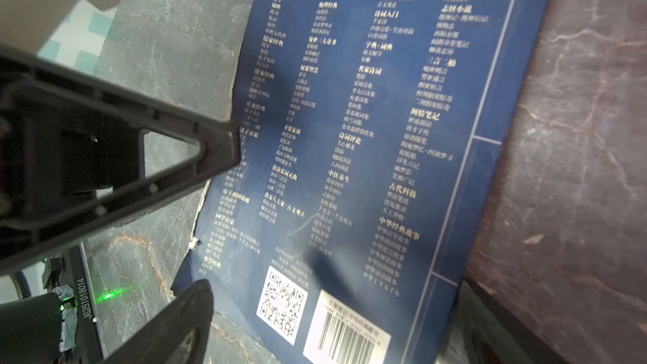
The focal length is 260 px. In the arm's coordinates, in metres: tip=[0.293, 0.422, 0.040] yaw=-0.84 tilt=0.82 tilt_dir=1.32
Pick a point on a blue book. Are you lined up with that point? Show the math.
Blue book: at (387, 47)
Where the gripper would land if it went straight down: (368, 282)
Error right in the image ≈ 0.014 m
Error up in the image ≈ 0.102 m
Image right, in the arm's axes = (cos(yaw), sin(yaw)) = (cos(-0.84), sin(-0.84)) = (0.667, -0.745)
Image up, in the arm's axes = (-sin(yaw), cos(yaw)) = (0.745, 0.667)
Move = error right × image right + error up × image up = 0.014 × (0.667, -0.745) + 0.102 × (0.745, 0.667) = (0.085, 0.058) m
Goal = tip + move = (0.293, 0.422) + (0.085, 0.058) = (0.378, 0.480) m
Length of the move = √(0.085² + 0.058²) = 0.103 m
Lined up (within 0.02 m)? 0.103 ≥ 0.02, so no
